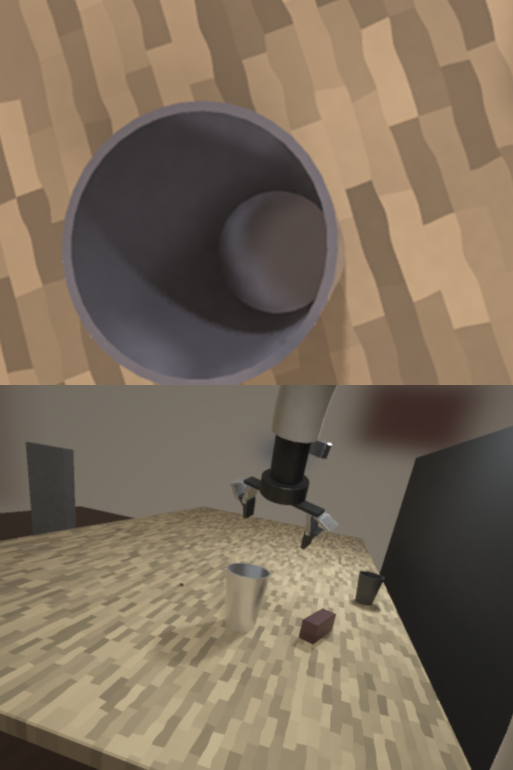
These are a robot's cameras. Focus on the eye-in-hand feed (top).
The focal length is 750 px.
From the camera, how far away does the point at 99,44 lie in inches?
14.19

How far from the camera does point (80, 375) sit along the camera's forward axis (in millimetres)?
347

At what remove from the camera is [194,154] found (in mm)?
262

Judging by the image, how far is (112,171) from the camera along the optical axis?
0.238m

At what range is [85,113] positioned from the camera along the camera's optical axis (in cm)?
35.9

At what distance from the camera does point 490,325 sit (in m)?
0.305

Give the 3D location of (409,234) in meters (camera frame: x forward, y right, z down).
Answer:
(0.317, 0.065, 0.018)

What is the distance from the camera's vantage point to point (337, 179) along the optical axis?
32.7 cm

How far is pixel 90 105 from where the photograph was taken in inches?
14.11

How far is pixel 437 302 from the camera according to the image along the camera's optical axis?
0.311 m
